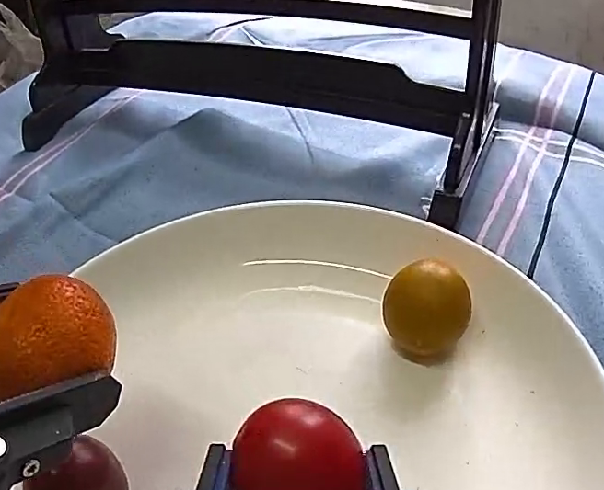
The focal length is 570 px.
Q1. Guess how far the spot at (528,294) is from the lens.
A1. From the viewpoint of this photo, the spot at (528,294) is 231 mm away.

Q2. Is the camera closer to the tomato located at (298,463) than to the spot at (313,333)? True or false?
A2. true

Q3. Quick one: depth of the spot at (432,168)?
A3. The distance between the lens and the spot at (432,168) is 371 mm.

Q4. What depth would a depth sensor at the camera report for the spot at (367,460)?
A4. As far as I can tell, the spot at (367,460) is 111 mm from the camera.

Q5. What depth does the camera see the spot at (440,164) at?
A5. The camera is separated from the spot at (440,164) by 374 mm.

